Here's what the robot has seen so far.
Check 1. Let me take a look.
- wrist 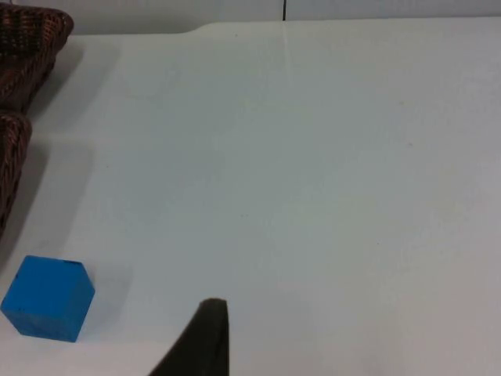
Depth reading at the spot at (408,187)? 0.512 m.
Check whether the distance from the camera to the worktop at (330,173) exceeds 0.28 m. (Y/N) Y.
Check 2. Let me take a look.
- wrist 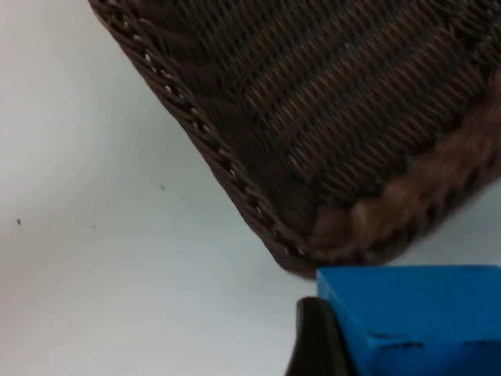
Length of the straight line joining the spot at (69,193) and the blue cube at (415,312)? 0.251 m.
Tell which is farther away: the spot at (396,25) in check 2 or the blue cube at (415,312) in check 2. The spot at (396,25) in check 2.
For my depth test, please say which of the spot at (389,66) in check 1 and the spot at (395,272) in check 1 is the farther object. The spot at (389,66) in check 1.
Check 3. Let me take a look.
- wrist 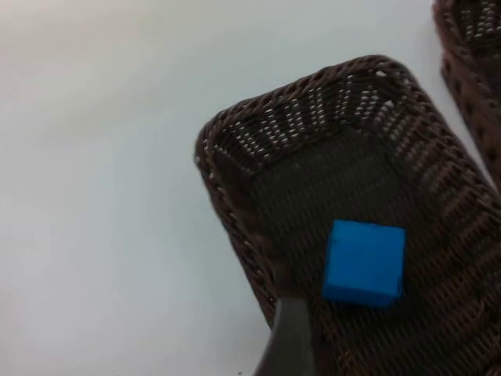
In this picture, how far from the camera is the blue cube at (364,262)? 0.334 m.
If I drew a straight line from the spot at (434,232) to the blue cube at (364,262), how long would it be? 0.096 m.
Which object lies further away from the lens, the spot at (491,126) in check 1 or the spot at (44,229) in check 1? The spot at (491,126) in check 1.
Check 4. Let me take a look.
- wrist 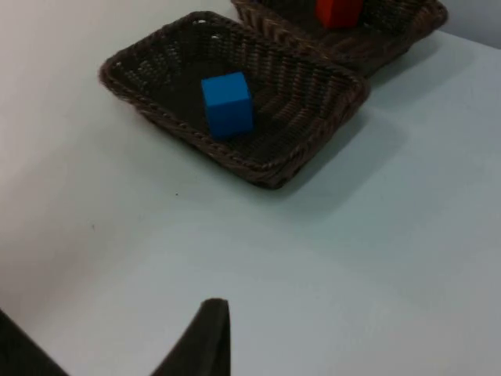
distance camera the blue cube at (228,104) 0.529 m.
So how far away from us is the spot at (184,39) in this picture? 0.645 m.
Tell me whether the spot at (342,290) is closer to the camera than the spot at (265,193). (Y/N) Y.
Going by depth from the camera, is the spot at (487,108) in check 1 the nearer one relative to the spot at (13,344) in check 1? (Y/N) N.
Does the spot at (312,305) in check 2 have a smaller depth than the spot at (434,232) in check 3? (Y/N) Y.
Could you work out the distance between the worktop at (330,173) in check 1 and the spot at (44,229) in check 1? 0.303 m.
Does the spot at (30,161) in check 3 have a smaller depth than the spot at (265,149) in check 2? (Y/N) N.
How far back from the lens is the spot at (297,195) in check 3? 0.410 m.
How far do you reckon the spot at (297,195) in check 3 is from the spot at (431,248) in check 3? 0.116 m.
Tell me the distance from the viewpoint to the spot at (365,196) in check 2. 0.265 m.
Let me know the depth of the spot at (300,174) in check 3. 0.418 m.
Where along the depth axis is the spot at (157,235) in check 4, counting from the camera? 0.490 m.
